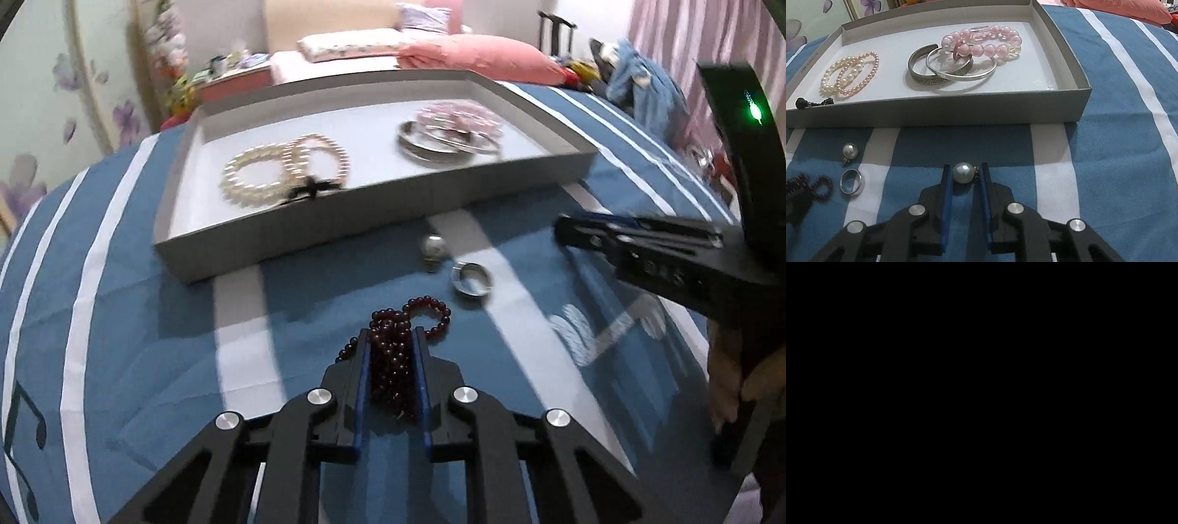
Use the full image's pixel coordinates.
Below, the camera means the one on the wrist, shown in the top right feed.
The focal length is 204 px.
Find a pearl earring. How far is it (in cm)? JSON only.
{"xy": [962, 173], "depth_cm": 12.2}
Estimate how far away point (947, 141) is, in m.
0.15
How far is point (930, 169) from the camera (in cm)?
13.5
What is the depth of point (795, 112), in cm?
15.1
